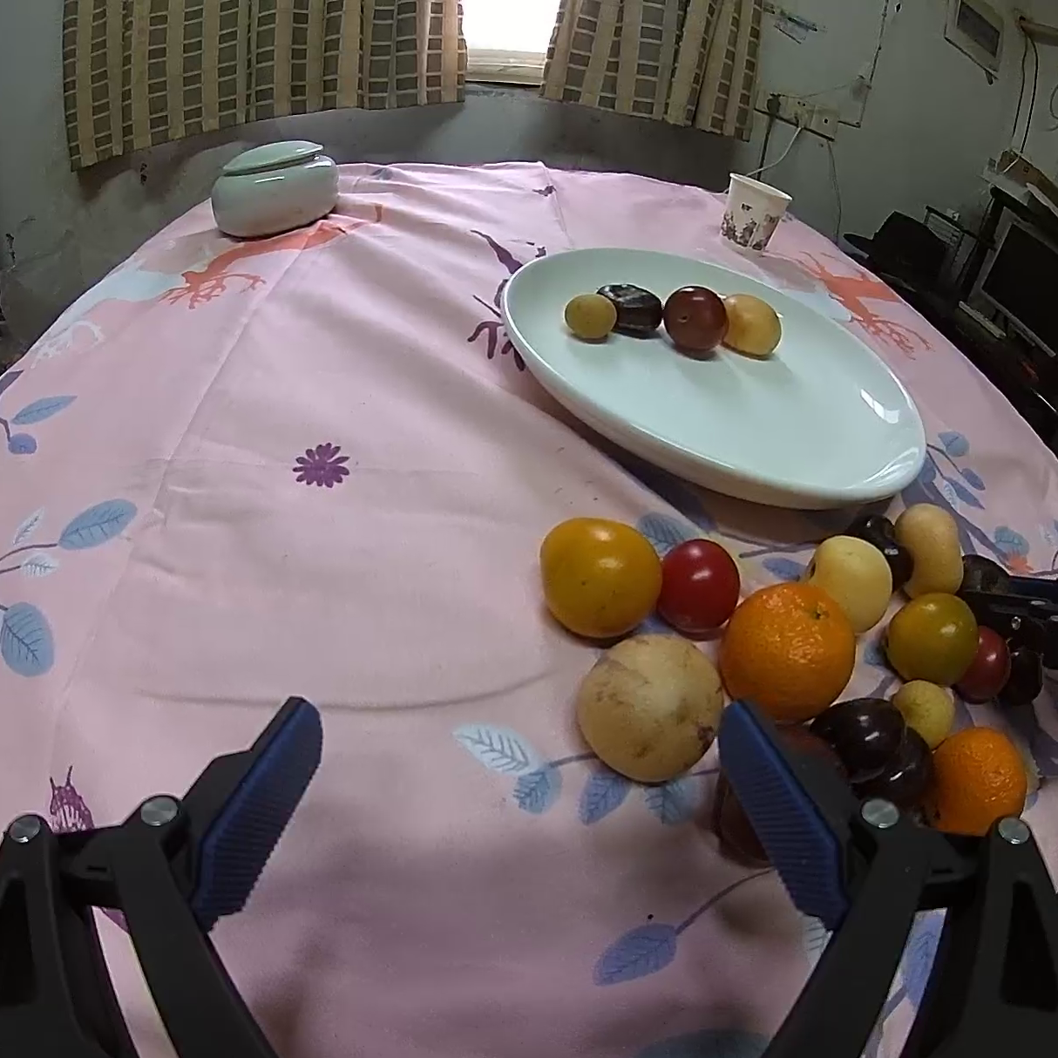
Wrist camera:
If I nudge the yellow tomato @ 599,576 away from the lidded ceramic jar, which way does it travel in the photo, right or left?
Options: left | right
right
Which way would a fan aimed from the lidded ceramic jar at the pale round fruit @ 649,707 push the air, left or right as seen by the camera?
Options: right | left
right
If a second camera were placed far out along the first camera's view direction, facing back at it, which object would it see as more distant, the lidded ceramic jar or the pale round fruit @ 649,707?
Options: the pale round fruit | the lidded ceramic jar
the pale round fruit
Measured horizontally, which side edge of the photo is a longer distance from the white oval plate @ 736,437: right or left?
Options: right | left
left
Would the camera flash's light be weaker by the time it reached the yellow tomato @ 599,576 than at the lidded ceramic jar?
Options: no | yes
no
A puck slides from the pink flowered cloth @ 309,559 horizontally toward the left border of the image. Will it go over the image's central vertical line?
Options: no | yes
no
